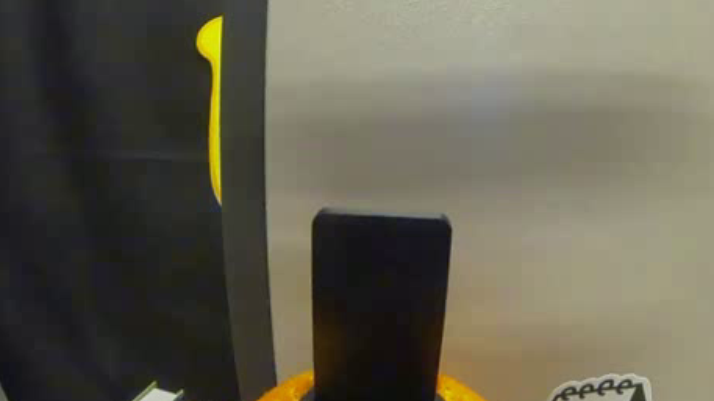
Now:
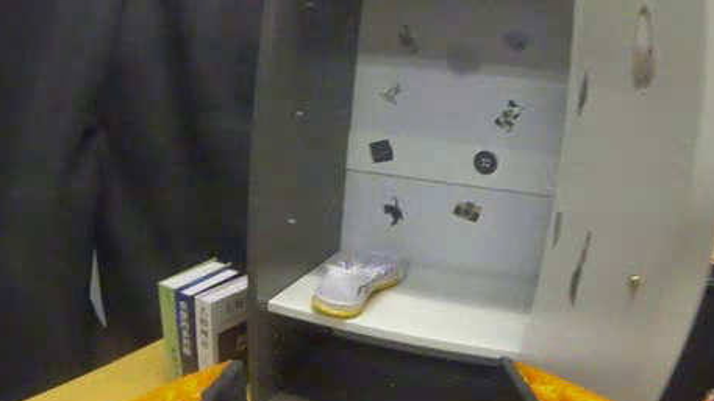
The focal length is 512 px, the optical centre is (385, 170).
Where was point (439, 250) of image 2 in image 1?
hidden
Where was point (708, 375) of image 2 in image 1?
out of view
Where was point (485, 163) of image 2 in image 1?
hidden
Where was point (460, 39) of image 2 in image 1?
out of view
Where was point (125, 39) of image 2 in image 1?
out of view
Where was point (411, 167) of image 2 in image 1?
hidden
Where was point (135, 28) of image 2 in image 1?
out of view
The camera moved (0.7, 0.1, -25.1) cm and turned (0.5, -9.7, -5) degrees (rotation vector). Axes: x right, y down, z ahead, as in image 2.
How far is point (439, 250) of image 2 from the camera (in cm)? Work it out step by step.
Same point in image 1: hidden, so can't triangulate
Depth by eye ≈ 82.5 cm
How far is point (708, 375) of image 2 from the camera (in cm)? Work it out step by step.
Same point in image 1: out of view, so can't triangulate
Depth by eye ≈ 73.9 cm
